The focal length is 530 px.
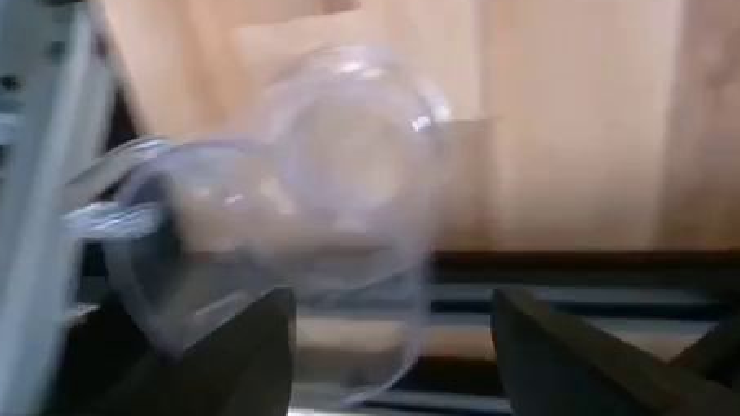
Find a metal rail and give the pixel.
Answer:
(31, 201)

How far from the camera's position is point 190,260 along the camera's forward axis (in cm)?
21.9

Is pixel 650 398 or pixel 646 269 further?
pixel 646 269

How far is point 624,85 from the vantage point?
0.157m

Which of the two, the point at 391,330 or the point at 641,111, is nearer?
the point at 641,111

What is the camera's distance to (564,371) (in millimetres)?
77

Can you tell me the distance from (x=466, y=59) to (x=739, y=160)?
0.279 feet

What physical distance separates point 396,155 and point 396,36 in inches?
1.56

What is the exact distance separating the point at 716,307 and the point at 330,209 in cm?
13.0

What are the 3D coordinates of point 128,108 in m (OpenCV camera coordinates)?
(-0.095, -0.039, 0.204)

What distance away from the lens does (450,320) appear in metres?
0.197

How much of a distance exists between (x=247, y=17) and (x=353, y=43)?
37 millimetres

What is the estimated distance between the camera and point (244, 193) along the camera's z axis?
0.203 meters

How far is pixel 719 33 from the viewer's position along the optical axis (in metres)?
0.144

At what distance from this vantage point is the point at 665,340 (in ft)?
0.571

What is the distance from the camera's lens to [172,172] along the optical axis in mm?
202

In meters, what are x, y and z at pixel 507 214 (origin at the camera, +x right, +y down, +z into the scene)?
(0.048, 0.002, 0.188)
